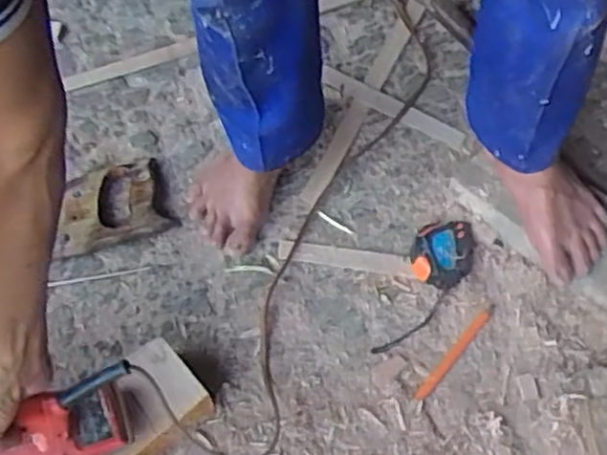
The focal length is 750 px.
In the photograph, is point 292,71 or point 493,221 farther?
point 493,221

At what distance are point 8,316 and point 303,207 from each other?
0.513 m

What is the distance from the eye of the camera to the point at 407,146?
1069mm

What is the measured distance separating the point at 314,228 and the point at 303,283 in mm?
82

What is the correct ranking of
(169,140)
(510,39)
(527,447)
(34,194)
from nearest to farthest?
(34,194) → (510,39) → (527,447) → (169,140)

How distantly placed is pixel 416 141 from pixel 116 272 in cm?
45.2

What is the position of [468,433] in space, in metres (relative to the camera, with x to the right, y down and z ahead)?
(0.187, 0.232, 0.843)

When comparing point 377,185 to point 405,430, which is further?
point 377,185

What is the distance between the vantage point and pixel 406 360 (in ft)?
2.933

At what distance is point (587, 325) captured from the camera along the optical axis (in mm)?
922

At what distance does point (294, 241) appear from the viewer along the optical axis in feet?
3.220

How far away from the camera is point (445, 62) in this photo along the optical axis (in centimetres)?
113.4

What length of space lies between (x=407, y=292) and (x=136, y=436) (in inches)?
14.62

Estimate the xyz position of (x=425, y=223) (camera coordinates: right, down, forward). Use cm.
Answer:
(16.3, -0.6, 100.0)

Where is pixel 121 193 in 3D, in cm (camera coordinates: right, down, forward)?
(-24.5, -4.6, 101.9)

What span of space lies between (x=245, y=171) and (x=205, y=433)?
1.157ft

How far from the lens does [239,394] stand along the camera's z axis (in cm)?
87.7

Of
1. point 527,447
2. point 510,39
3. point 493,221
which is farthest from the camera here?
point 493,221

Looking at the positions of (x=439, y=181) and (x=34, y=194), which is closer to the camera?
(x=34, y=194)

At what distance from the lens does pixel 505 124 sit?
83.8cm

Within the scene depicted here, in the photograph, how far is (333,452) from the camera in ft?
2.725

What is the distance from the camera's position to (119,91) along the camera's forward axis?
43.58 inches

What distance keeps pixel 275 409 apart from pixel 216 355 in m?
0.101
